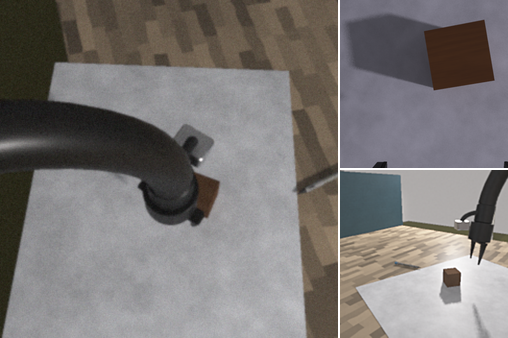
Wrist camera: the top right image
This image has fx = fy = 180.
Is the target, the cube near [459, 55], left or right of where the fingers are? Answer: Right.
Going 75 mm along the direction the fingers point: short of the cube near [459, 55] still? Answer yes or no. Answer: No.
